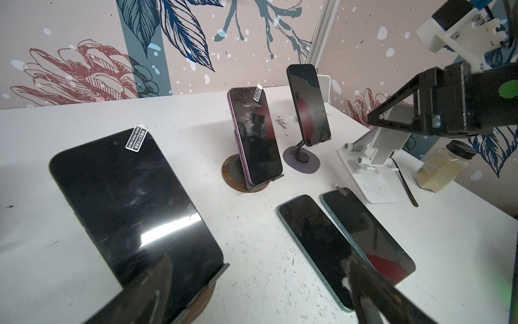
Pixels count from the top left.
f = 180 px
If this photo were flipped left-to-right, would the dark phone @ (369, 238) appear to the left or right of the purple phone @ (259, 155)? left
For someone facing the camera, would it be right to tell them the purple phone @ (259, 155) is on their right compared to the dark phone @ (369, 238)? yes
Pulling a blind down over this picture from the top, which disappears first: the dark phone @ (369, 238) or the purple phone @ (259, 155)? the purple phone
